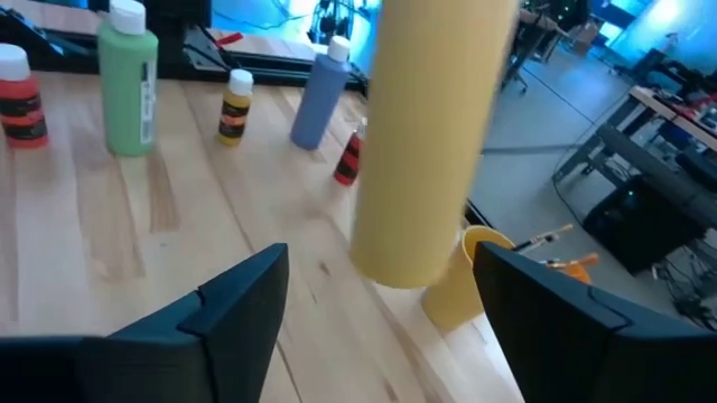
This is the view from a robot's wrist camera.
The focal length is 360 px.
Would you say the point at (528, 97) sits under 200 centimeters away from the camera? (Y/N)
N
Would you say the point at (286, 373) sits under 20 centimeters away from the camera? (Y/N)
N
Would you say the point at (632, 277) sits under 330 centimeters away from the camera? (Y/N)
Y
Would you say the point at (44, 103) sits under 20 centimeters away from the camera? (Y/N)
N
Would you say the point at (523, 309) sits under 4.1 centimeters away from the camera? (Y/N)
N
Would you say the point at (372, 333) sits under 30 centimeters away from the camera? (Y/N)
N
